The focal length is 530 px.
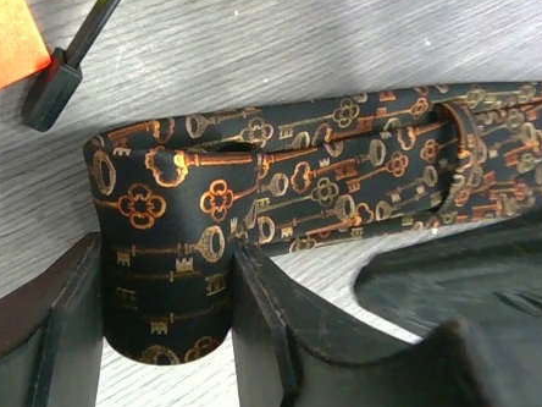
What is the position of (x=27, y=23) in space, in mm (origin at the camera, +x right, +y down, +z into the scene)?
(-61, -45, 123)

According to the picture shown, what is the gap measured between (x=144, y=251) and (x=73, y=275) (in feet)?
0.063

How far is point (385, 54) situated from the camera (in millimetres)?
224

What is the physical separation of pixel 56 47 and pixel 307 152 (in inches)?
3.84

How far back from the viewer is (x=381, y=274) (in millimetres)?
154

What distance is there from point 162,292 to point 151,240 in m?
0.013

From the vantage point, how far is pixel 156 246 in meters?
0.117

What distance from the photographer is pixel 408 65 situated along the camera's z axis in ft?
0.766

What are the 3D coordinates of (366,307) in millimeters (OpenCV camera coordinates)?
(26, 30, 160)

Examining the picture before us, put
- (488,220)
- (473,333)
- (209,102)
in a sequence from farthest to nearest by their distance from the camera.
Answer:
(488,220) → (209,102) → (473,333)

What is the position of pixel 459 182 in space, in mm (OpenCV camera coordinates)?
(79, -9, 243)

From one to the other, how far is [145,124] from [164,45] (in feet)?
0.085

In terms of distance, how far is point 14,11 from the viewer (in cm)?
12.0

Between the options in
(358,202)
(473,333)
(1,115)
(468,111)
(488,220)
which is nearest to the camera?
(473,333)

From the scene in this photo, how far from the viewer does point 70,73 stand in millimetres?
126

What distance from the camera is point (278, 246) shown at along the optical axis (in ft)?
0.652

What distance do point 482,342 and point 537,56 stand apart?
293 mm

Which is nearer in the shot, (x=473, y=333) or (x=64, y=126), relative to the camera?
(x=473, y=333)

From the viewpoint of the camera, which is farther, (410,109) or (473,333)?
(410,109)

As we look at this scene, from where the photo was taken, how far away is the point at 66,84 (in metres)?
0.128

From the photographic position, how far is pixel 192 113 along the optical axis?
0.174m

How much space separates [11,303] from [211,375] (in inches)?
4.95
